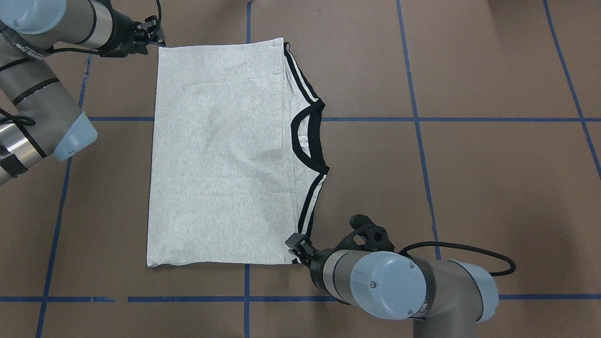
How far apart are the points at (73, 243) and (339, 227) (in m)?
0.56
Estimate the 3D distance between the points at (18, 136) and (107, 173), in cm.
31.4
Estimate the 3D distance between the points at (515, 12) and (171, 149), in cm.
98.1
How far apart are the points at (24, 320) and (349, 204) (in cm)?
69.1
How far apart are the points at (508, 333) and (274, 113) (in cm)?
65.4
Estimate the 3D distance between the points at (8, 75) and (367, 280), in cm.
55.8
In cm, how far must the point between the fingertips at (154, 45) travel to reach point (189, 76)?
13.9
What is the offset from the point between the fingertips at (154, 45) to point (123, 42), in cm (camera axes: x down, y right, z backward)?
4.1, -1.2, 14.7
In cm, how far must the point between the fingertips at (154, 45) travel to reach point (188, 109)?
16.3
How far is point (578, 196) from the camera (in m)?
0.85
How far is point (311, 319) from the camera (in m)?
0.74
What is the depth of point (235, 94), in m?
0.91
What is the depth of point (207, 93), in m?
0.92
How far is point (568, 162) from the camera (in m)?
0.87
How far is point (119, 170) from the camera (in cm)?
85.3
